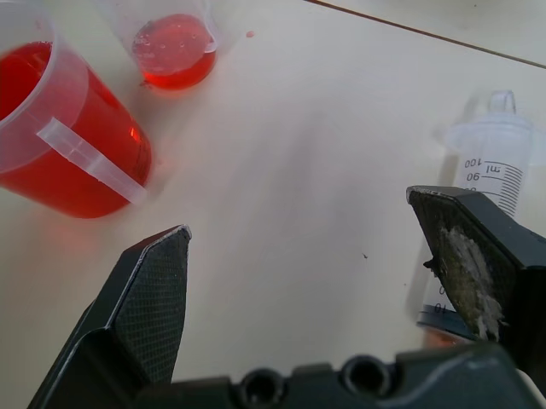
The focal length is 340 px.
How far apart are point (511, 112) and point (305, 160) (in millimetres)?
140

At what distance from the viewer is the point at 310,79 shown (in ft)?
0.817

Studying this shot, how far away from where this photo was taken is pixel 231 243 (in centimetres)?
20.5

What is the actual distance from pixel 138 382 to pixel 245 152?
180 mm

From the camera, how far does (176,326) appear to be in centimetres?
8.0

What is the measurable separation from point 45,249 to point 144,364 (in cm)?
18.8

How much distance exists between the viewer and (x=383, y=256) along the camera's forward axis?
196 millimetres

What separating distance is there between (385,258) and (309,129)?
0.099 metres

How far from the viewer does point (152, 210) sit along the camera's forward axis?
217mm

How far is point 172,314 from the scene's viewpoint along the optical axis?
79 millimetres

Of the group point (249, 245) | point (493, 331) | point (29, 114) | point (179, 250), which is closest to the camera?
point (493, 331)

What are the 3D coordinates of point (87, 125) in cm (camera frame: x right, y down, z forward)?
(-9.2, -4.0, 16.7)

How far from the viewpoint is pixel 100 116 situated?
175 mm

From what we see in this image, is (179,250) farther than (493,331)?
Yes

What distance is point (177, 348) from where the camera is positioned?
0.079 m

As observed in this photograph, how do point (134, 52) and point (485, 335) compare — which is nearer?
point (485, 335)

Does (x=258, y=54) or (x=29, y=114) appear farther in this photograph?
(x=258, y=54)

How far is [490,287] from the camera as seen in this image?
65 millimetres

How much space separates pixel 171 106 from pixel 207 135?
0.039 meters

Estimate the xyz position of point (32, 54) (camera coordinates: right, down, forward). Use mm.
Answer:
(-127, -80, 177)

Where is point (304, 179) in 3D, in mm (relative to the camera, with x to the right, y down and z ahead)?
(23, -16, 218)

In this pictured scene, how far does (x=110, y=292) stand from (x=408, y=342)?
164 millimetres

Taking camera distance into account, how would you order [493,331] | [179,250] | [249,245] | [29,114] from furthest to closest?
1. [249,245]
2. [29,114]
3. [179,250]
4. [493,331]
